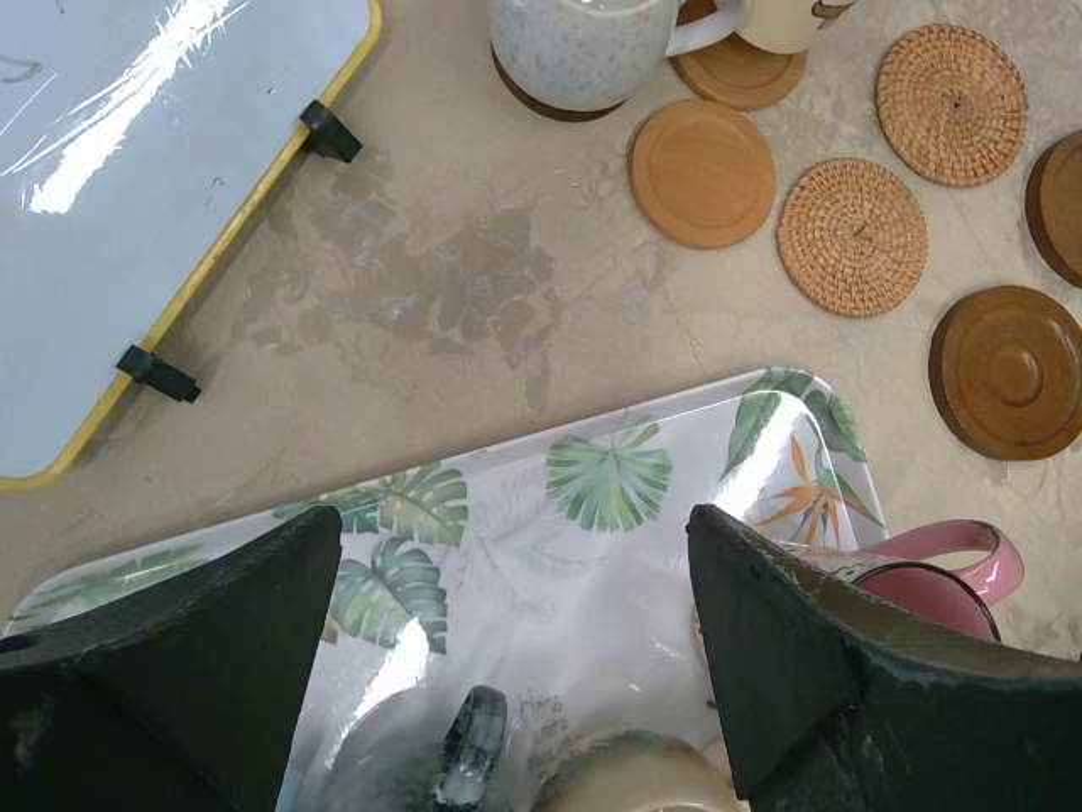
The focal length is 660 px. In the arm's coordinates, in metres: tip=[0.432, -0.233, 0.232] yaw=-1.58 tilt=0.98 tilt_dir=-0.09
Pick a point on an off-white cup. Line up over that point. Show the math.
Off-white cup: pixel (783, 26)
Spot straight below the gripper: (483, 512)
Gap right in the image ≈ 0.158 m
Gap up in the image ≈ 0.264 m
Image right, in the arm's axes = (cos(yaw), sin(yaw)) = (cos(-1.58), sin(-1.58)) = (-0.009, -1.000)
Image up, in the arm's axes = (-sin(yaw), cos(yaw)) = (1.000, -0.009)
Move = gap right × image right + gap up × image up = 0.158 × (-0.009, -1.000) + 0.264 × (1.000, -0.009) = (0.263, -0.160) m
Goal = tip + move = (0.432, -0.233) + (0.263, -0.160) = (0.695, -0.393) m
Length of the move = √(0.263² + (-0.160)²) = 0.308 m
Lined up before the move (within 0.02 m)? 0.308 ≥ 0.02, so no
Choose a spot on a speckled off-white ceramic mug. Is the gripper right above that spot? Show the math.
Speckled off-white ceramic mug: pixel (577, 54)
Spot straight below the gripper: (483, 512)
Gap right in the image ≈ 0.038 m
Gap up in the image ≈ 0.215 m
Image right, in the arm's axes = (cos(yaw), sin(yaw)) = (cos(-1.58), sin(-1.58)) = (-0.009, -1.000)
Image up, in the arm's axes = (-sin(yaw), cos(yaw)) = (1.000, -0.009)
Move = gap right × image right + gap up × image up = 0.038 × (-0.009, -1.000) + 0.215 × (1.000, -0.009) = (0.215, -0.040) m
Goal = tip + move = (0.432, -0.233) + (0.215, -0.040) = (0.647, -0.273) m
Length of the move = √(0.215² + (-0.040)²) = 0.219 m
Lined up (within 0.02 m)? 0.219 ≥ 0.02, so no
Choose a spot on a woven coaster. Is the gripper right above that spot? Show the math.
Woven coaster: pixel (952, 105)
Spot straight below the gripper: (483, 512)
Gap right in the image ≈ 0.295 m
Gap up in the image ≈ 0.258 m
Image right, in the arm's axes = (cos(yaw), sin(yaw)) = (cos(-1.58), sin(-1.58)) = (-0.009, -1.000)
Image up, in the arm's axes = (-sin(yaw), cos(yaw)) = (1.000, -0.009)
Move = gap right × image right + gap up × image up = 0.295 × (-0.009, -1.000) + 0.258 × (1.000, -0.009) = (0.255, -0.297) m
Goal = tip + move = (0.432, -0.233) + (0.255, -0.297) = (0.687, -0.530) m
Length of the move = √(0.255² + (-0.297)²) = 0.391 m
Lined up (within 0.02 m)? 0.391 ≥ 0.02, so no
